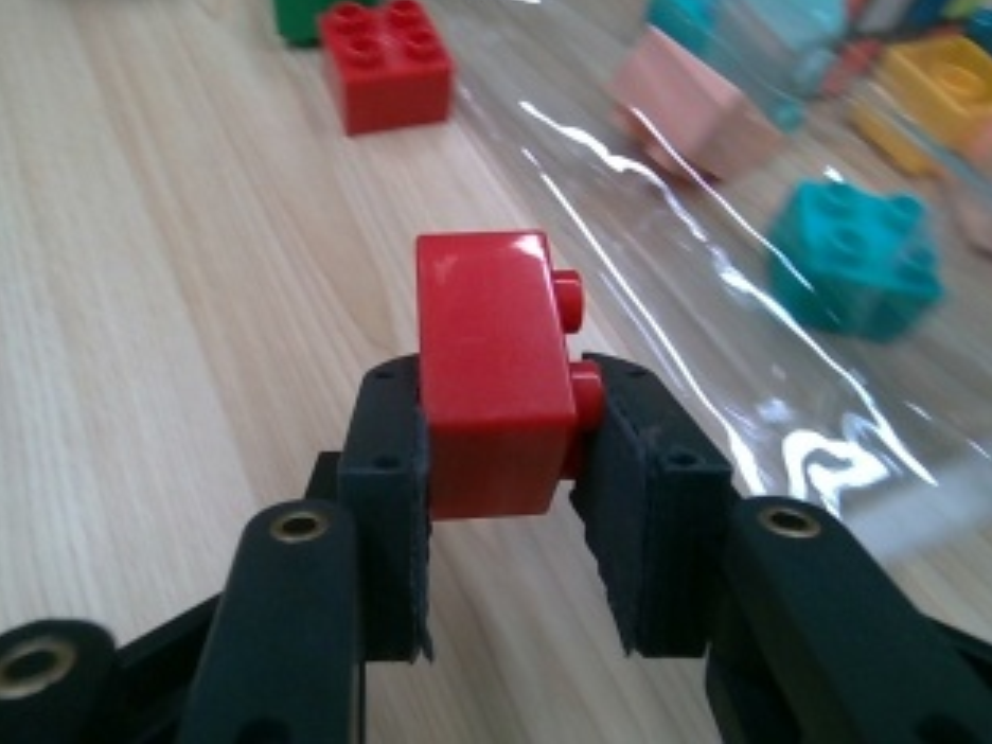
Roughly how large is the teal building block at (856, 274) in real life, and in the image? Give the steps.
Physical size: about 3.6 cm
Opposite edges: (856, 189), (856, 335)
Apparent size = 335 - 189 = 146 px
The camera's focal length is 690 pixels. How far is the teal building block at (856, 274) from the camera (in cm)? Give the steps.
Depth = focal length * physical size / apparent size = 690 * 3.6 / 146 = 17.0 cm
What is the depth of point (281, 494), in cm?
13.9
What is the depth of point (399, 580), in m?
0.072
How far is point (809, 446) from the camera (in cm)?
15.4
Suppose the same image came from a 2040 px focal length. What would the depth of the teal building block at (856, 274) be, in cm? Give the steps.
Depth = focal length * physical size / apparent size = 2040 * 3.6 / 146 = 50.3 cm
